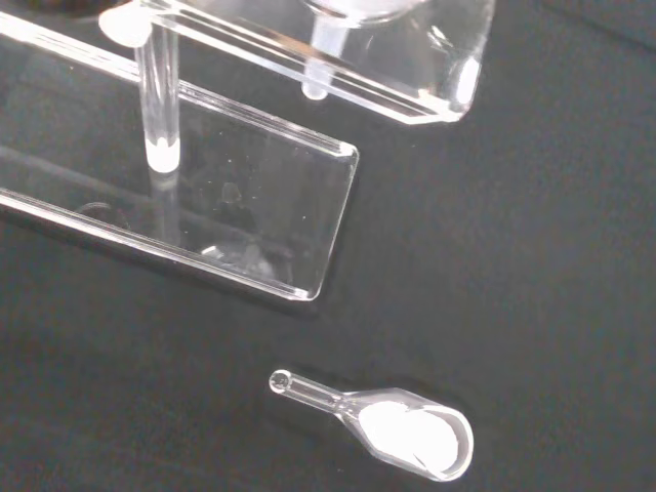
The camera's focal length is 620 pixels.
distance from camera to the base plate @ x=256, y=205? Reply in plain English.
34.0 cm or so.
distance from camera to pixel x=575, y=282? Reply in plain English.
37.4 cm or so.
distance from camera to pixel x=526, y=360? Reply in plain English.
35.2 cm or so.
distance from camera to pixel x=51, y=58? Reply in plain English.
33.8 cm or so.
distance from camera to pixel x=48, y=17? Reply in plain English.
34.5 cm or so.
